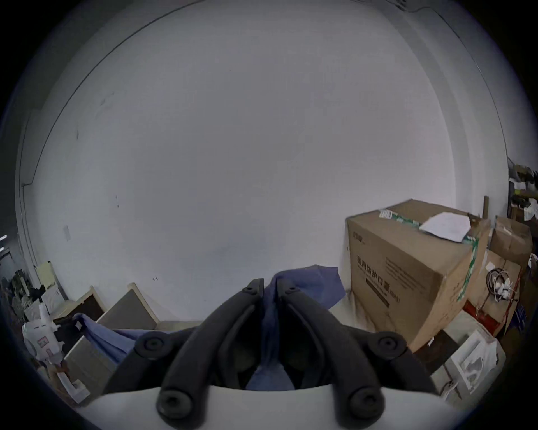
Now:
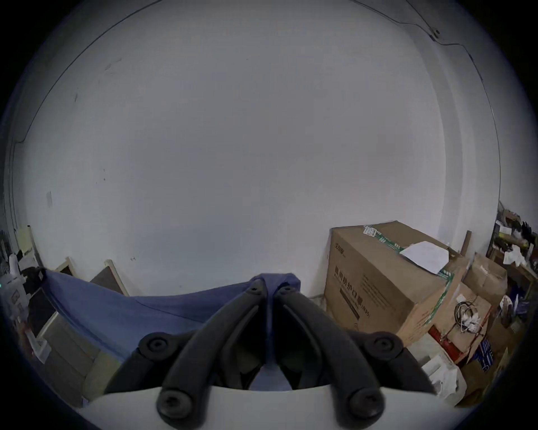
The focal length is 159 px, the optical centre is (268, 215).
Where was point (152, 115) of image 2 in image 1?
[152, 139]
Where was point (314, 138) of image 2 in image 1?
[310, 131]
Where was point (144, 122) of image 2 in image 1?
[145, 146]
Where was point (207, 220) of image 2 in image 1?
[220, 230]
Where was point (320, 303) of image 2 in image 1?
[348, 297]
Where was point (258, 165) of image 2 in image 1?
[260, 167]
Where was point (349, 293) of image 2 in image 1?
[375, 281]
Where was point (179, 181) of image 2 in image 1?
[188, 196]
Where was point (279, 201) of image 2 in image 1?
[287, 199]
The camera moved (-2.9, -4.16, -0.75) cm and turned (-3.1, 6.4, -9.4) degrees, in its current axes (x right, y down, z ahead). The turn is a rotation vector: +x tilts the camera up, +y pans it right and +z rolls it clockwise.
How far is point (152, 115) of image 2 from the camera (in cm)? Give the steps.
Same point in image 1: (152, 139)
Lens distortion: too large to triangulate
Estimated depth ≈ 57.9 cm
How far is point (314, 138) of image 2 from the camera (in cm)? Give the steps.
Same point in image 1: (310, 131)
Lens distortion: too large to triangulate
Estimated depth ≈ 70.9 cm
